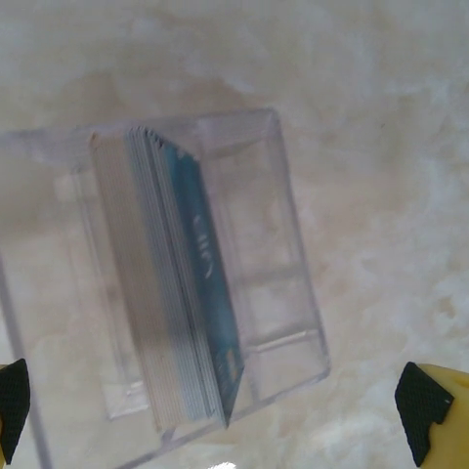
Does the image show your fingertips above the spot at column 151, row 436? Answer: Yes.
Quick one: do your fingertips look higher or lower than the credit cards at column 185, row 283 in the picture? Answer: Lower.
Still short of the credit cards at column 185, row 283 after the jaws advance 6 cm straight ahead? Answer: No.
